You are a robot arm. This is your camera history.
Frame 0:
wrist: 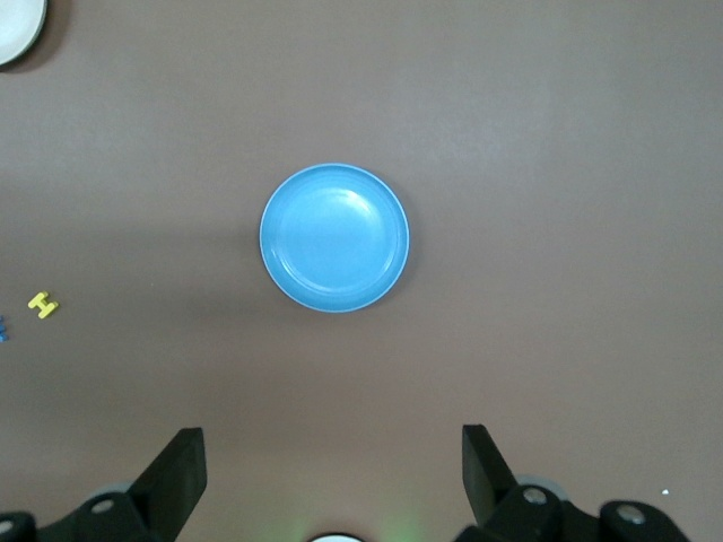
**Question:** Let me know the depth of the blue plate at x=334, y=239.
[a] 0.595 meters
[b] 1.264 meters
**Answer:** a

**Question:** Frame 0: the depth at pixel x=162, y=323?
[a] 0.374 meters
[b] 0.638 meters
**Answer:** b

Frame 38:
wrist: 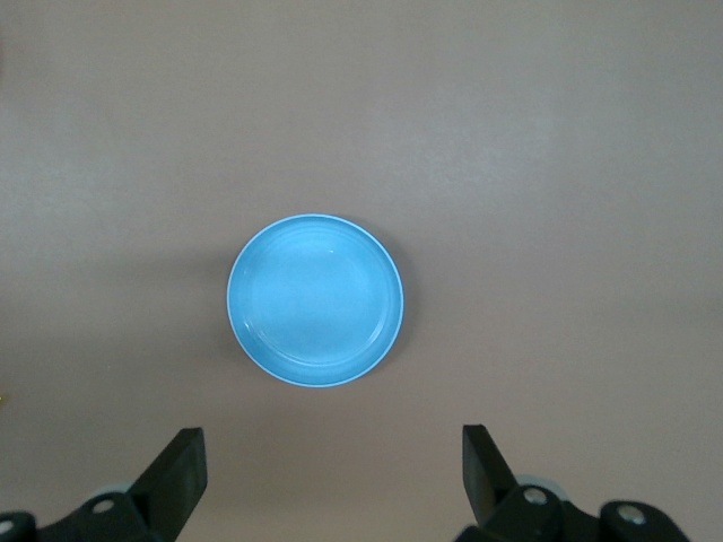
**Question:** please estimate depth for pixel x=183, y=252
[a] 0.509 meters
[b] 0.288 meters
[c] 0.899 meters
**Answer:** a

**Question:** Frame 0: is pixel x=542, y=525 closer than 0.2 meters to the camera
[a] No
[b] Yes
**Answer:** b

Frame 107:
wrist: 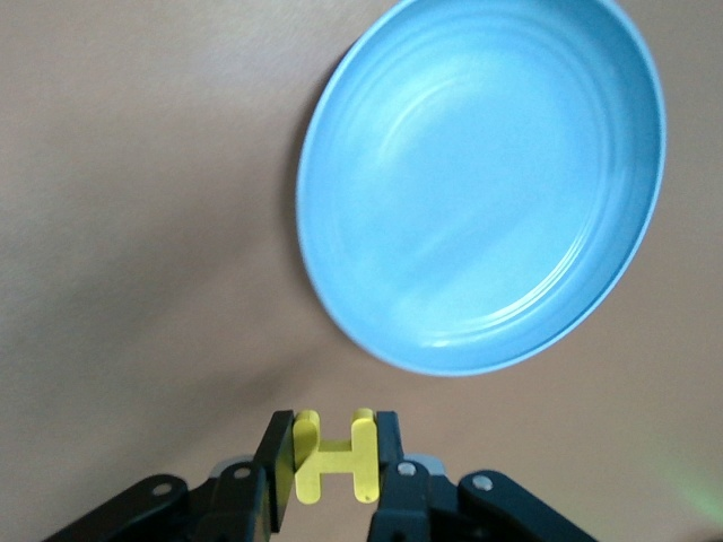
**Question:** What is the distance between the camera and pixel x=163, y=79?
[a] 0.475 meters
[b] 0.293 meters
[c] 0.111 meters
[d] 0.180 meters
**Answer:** d

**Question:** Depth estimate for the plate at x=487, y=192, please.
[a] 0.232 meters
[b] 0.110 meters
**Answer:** a

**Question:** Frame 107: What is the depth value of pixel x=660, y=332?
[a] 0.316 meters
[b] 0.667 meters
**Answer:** a

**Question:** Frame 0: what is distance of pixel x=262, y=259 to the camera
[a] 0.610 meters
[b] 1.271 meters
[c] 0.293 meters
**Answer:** a

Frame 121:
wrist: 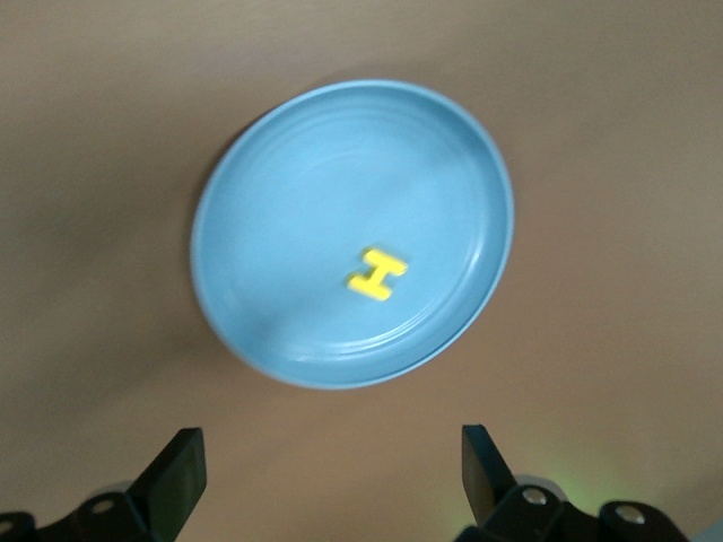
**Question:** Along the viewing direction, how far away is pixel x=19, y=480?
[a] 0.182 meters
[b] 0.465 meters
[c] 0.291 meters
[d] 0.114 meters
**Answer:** c

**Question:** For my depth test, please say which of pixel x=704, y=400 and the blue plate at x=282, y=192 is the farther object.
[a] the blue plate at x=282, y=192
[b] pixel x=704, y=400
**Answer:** b

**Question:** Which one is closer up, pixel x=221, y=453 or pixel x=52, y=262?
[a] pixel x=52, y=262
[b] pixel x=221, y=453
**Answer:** a

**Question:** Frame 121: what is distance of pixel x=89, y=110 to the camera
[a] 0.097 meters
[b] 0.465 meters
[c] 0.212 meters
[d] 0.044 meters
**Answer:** c

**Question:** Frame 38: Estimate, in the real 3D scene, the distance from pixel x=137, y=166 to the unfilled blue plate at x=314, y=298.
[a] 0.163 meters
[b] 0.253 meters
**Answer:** b

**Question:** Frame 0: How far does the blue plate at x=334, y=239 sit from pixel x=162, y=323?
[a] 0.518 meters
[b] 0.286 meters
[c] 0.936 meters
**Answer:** b

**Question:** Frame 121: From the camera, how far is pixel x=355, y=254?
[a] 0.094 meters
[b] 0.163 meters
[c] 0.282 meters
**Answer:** c

